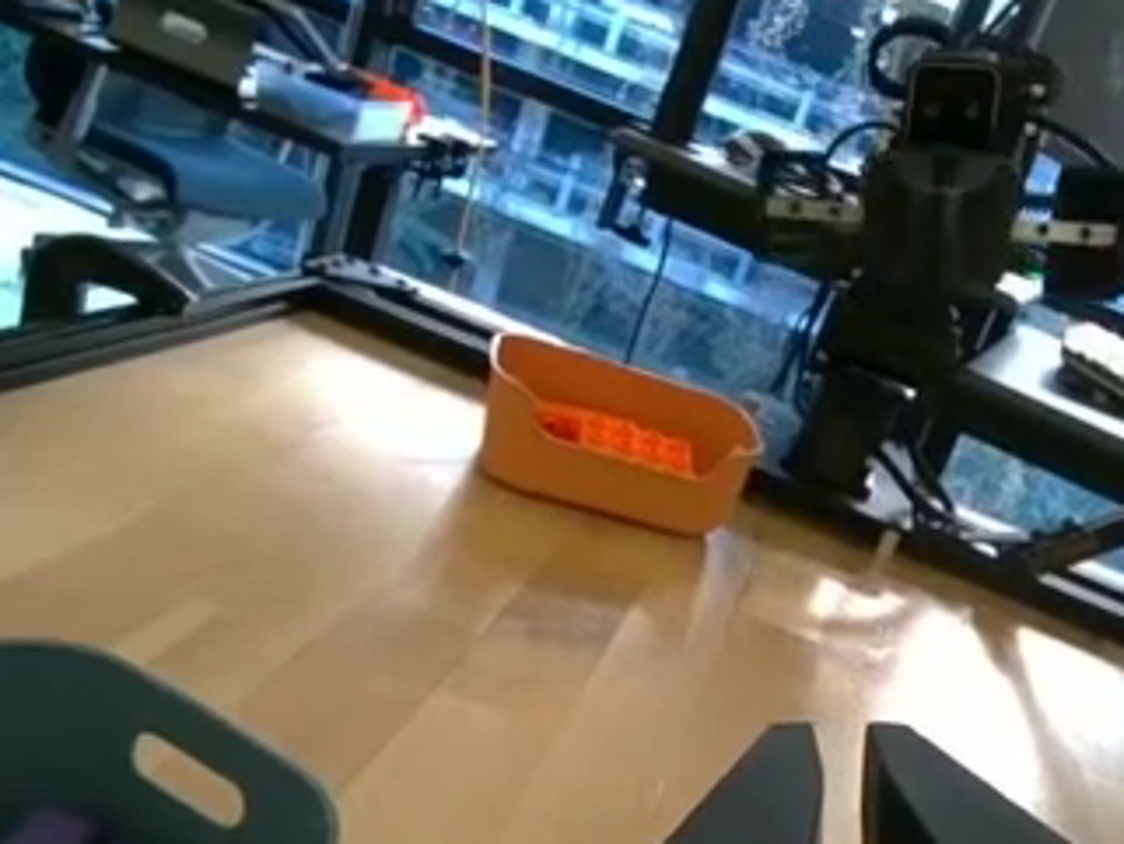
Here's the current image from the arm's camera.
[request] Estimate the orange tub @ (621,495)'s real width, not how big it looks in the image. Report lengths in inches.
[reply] roughly 5.5 in
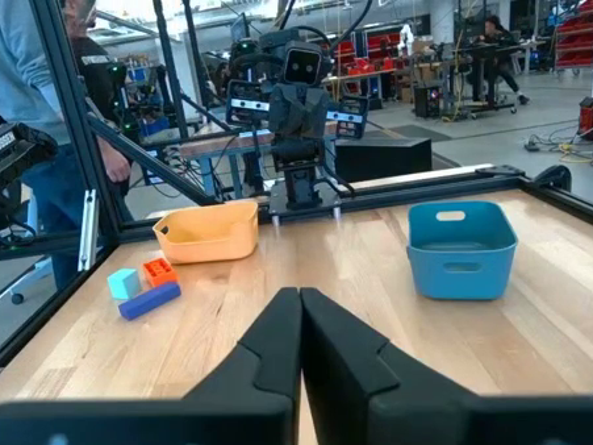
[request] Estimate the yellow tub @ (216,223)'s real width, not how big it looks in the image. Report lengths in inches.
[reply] roughly 5.9 in
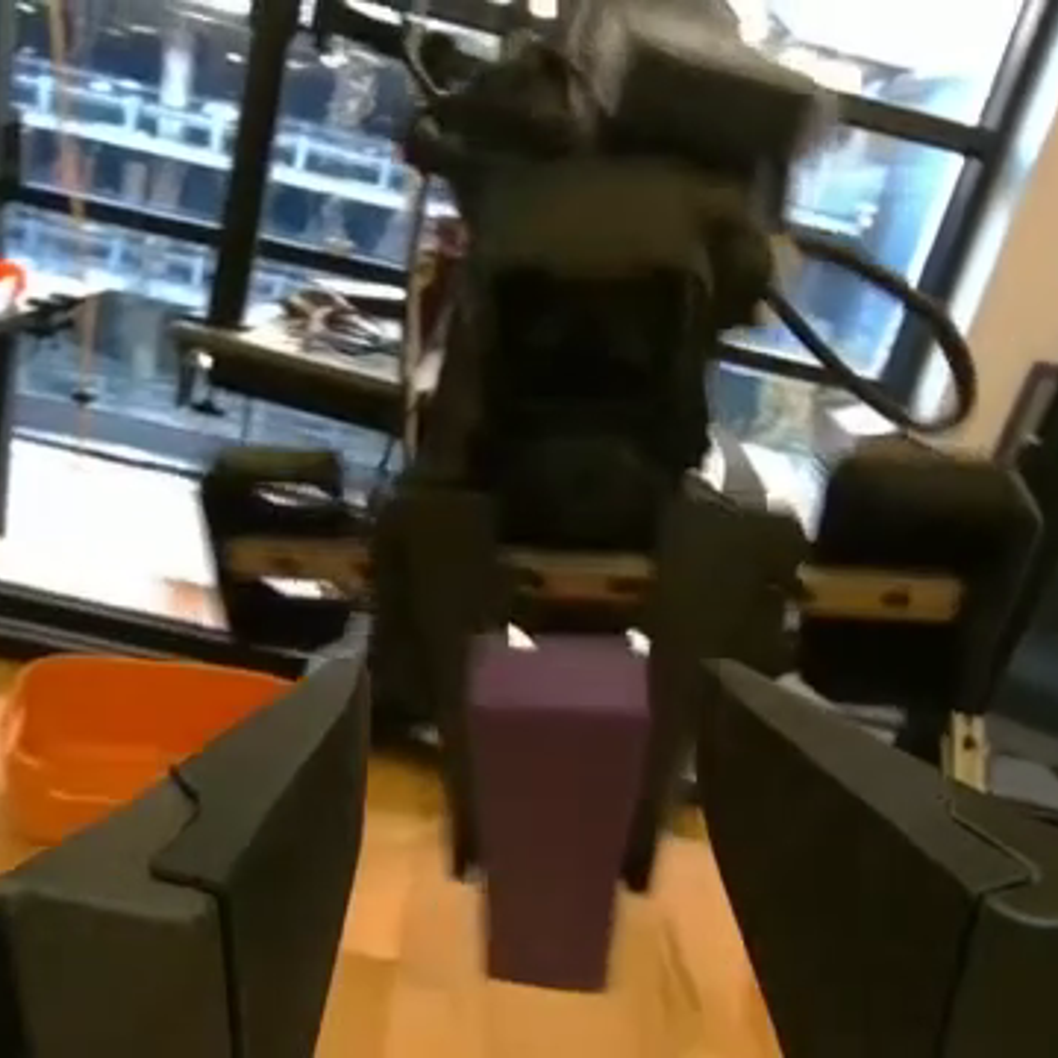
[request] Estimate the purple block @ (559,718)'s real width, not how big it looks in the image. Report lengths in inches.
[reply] roughly 1.0 in
